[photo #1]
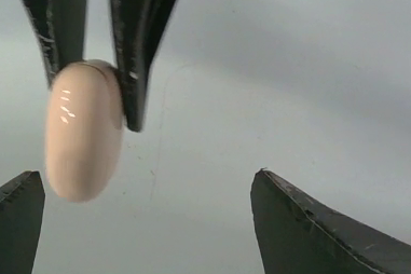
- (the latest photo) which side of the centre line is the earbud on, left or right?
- Left.
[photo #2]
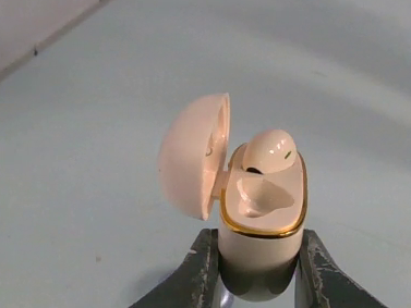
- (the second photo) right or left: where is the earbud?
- Right.
